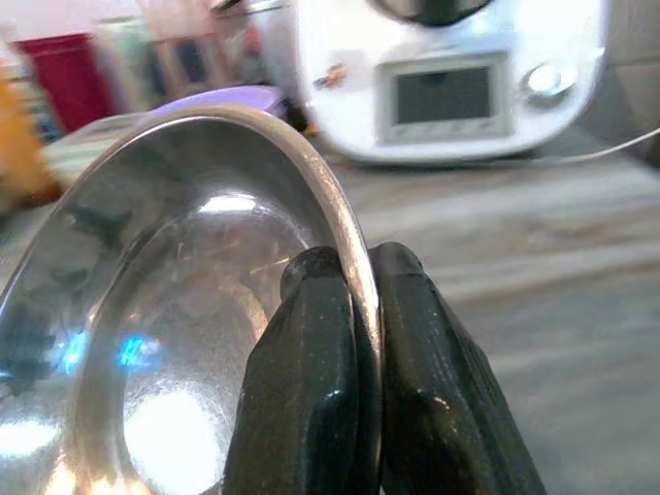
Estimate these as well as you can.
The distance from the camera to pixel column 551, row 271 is 25.9 cm.
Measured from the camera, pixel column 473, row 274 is 26.7 cm away.
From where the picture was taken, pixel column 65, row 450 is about 15.5 cm away.
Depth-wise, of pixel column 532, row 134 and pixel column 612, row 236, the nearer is pixel column 612, row 236.
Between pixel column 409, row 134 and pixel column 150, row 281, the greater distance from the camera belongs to pixel column 409, row 134.
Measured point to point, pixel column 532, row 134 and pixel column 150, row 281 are 34.6 cm apart.
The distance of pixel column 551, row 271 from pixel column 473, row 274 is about 4.6 cm.
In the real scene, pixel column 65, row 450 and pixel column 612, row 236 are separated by 32.9 cm, point to point.
